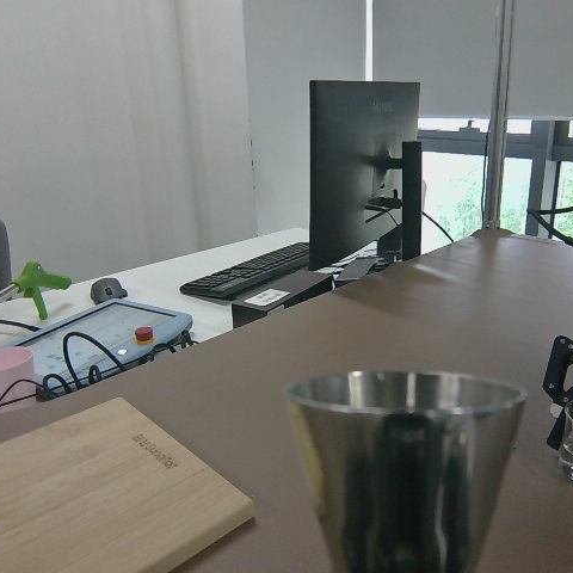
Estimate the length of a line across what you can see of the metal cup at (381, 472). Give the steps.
Actual size ≈ 6.9 cm
Opposite edges: (307, 472), (501, 472)
Size in the image = 501 - 307 = 194 px
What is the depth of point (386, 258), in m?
1.353
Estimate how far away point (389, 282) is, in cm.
100.5
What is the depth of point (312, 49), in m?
2.448
